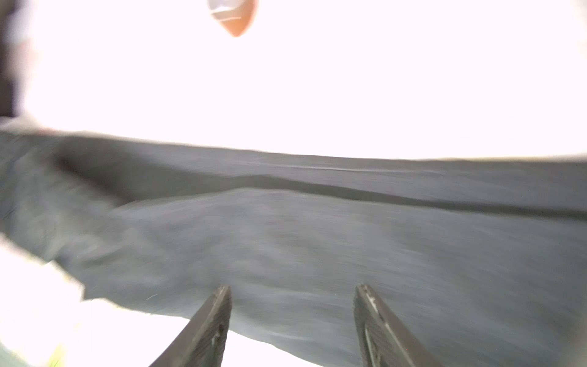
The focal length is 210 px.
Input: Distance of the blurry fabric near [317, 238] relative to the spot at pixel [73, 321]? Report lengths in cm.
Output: 42.2cm.
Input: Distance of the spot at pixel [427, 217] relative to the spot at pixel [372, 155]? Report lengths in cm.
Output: 6.5cm.
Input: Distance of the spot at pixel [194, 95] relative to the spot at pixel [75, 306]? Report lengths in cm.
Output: 36.6cm.
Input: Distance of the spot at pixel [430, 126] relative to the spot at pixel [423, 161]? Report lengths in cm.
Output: 2.7cm.
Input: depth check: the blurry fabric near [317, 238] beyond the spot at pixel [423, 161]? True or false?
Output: True.
